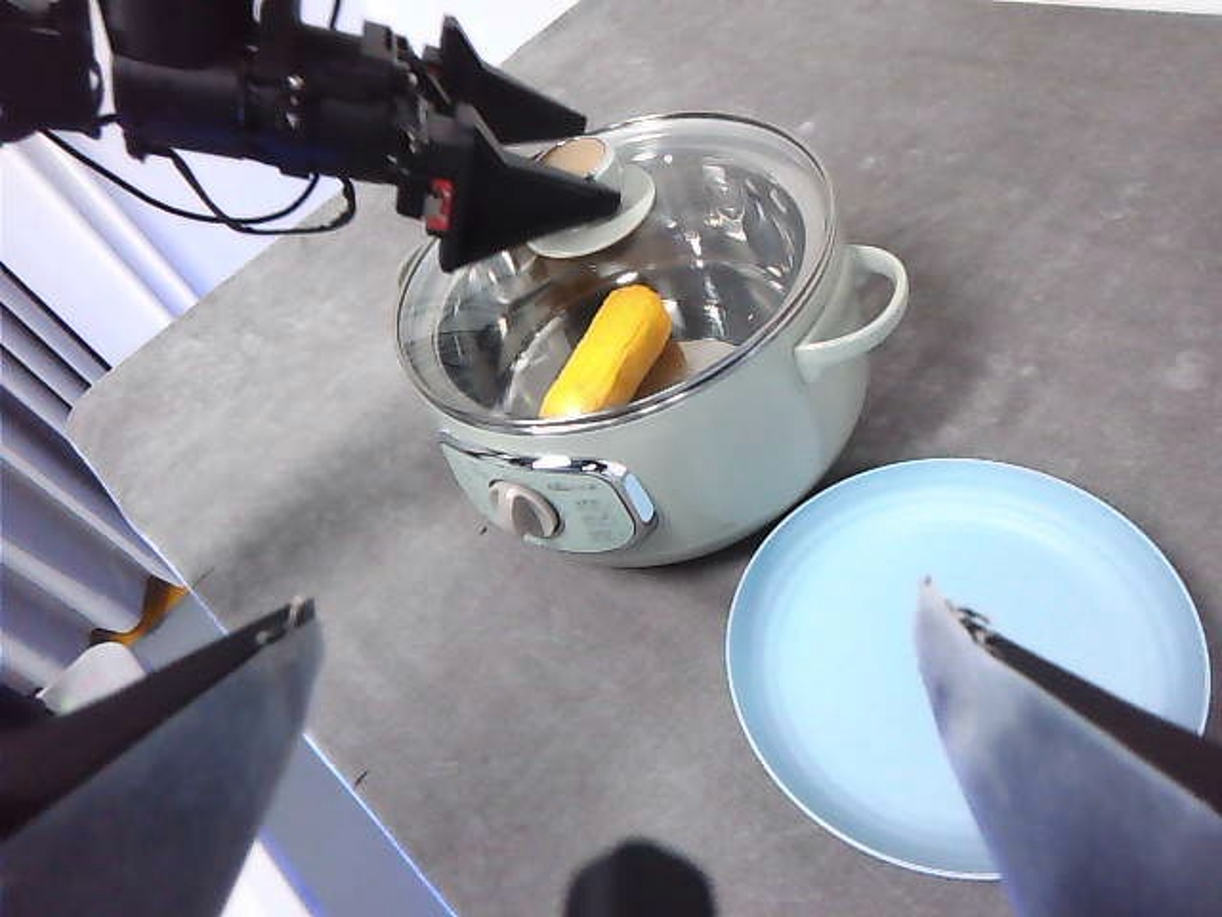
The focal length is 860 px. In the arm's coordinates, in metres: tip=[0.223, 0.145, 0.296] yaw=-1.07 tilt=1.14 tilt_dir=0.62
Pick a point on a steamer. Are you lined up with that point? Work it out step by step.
Steamer: pixel (659, 411)
Going straight down, the gripper lands: below the image
Error right in the image ≈ -0.022 m
Error up in the image ≈ 0.203 m
Image right, in the arm's axes = (cos(yaw), sin(yaw)) = (cos(-1.07), sin(-1.07)) = (0.480, -0.877)
Image up, in the arm's axes = (-sin(yaw), cos(yaw)) = (0.877, 0.480)
Move = error right × image right + error up × image up = -0.022 × (0.480, -0.877) + 0.203 × (0.877, 0.480) = (0.167, 0.117) m
Target = tip + move = (0.223, 0.145) + (0.167, 0.117) = (0.390, 0.262) m
Distance to move = √(0.167² + 0.117²) = 0.204 m
Lined up (within 0.02 m)? 0.204 ≥ 0.02, so no
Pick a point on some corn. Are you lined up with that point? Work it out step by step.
Corn: pixel (604, 354)
Going straight down, the gripper lands: below the image
Error right in the image ≈ -0.061 m
Error up in the image ≈ 0.303 m
Image right, in the arm's axes = (cos(yaw), sin(yaw)) = (cos(-1.07), sin(-1.07)) = (0.480, -0.877)
Image up, in the arm's axes = (-sin(yaw), cos(yaw)) = (0.877, 0.480)
Move = error right × image right + error up × image up = -0.061 × (0.480, -0.877) + 0.303 × (0.877, 0.480) = (0.236, 0.199) m
Target = tip + move = (0.223, 0.145) + (0.236, 0.199) = (0.459, 0.344) m
Distance to move = √(0.236² + 0.199²) = 0.309 m
Lined up (within 0.02 m)? 0.309 ≥ 0.02, so no
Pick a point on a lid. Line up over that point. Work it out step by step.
Lid: pixel (632, 260)
Going straight down, the gripper lands: below the image
Error right in the image ≈ -0.045 m
Error up in the image ≈ 0.395 m
Image right, in the arm's axes = (cos(yaw), sin(yaw)) = (cos(-1.07), sin(-1.07)) = (0.480, -0.877)
Image up, in the arm's axes = (-sin(yaw), cos(yaw)) = (0.877, 0.480)
Move = error right × image right + error up × image up = -0.045 × (0.480, -0.877) + 0.395 × (0.877, 0.480) = (0.325, 0.229) m
Target = tip + move = (0.223, 0.145) + (0.325, 0.229) = (0.548, 0.374) m
Distance to move = √(0.325² + 0.229²) = 0.398 m
Lined up before moving (within 0.02 m)? 0.398 ≥ 0.02, so no
